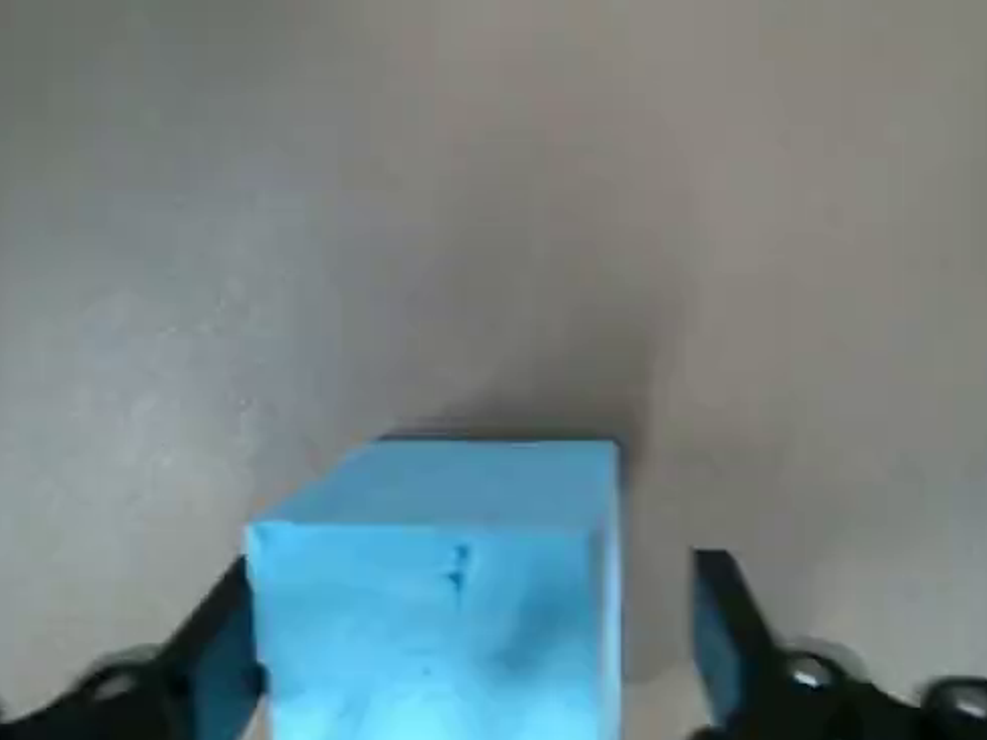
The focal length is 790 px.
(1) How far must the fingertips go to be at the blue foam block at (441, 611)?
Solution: I estimate 1.2 in.
